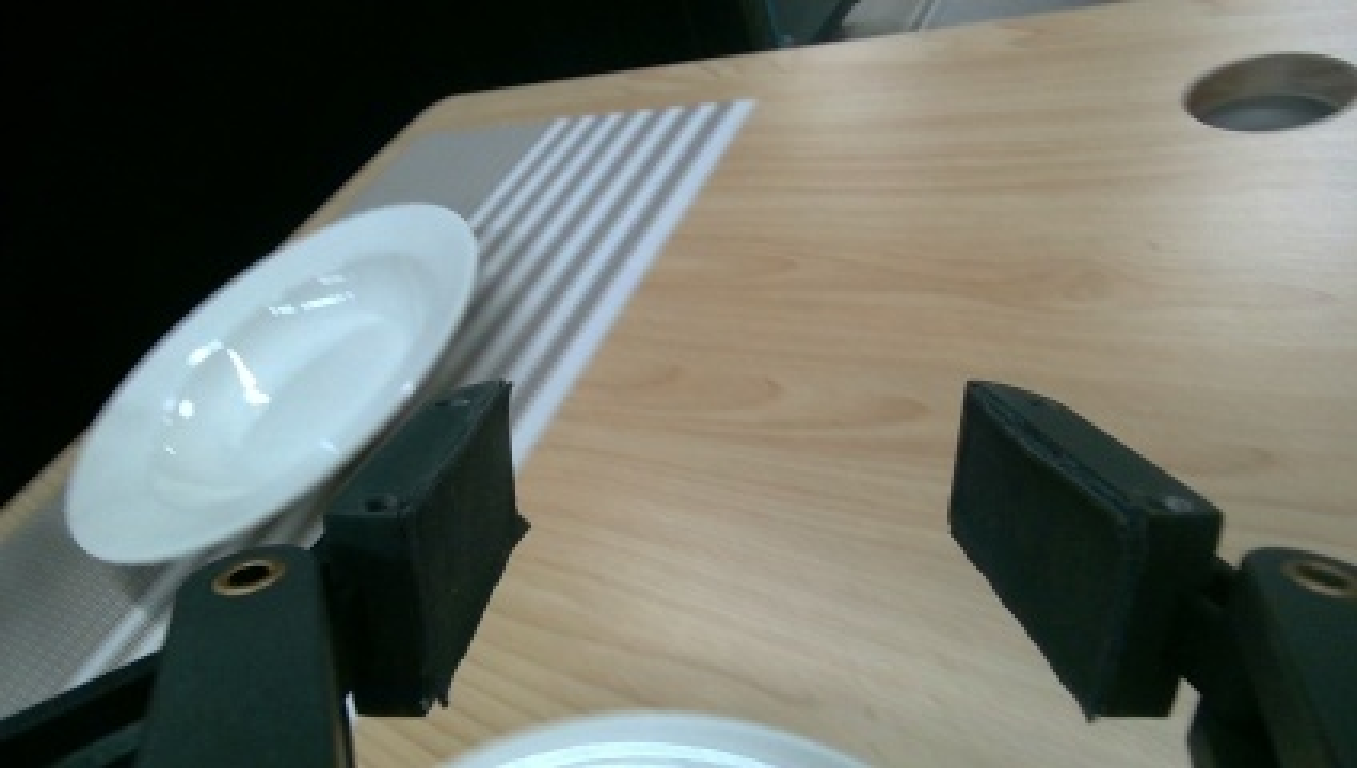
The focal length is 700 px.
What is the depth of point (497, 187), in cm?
42.7
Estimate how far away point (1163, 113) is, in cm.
25.6
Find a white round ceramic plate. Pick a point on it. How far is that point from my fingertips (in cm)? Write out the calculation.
Where the fingertips would meet: pixel (731, 437), depth ≈ 11.2 cm
White round ceramic plate: pixel (257, 398), depth ≈ 36.0 cm
Forward = object depth − fingertip depth = 36.0 − 11.2 = 24.8 cm
Right of the fingertips ≈ -22.7 cm
Down from the fingertips ≈ -0.2 cm
Straight-line distance = √(forward² + right² + down²) = √(24.8² + (-22.7)² + (-0.2)²) = 33.6 cm
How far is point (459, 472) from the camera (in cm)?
8.0
